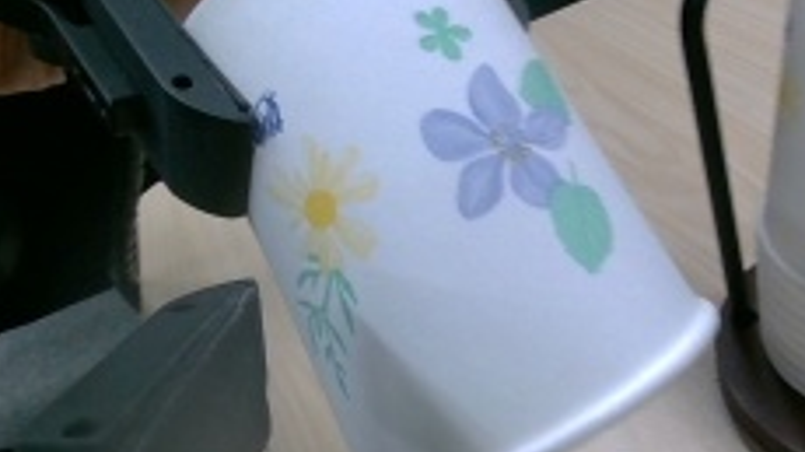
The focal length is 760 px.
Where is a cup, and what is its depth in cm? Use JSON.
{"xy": [502, 313], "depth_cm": 11.0}
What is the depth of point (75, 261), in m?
1.485
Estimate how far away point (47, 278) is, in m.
1.499
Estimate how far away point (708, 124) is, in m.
0.201
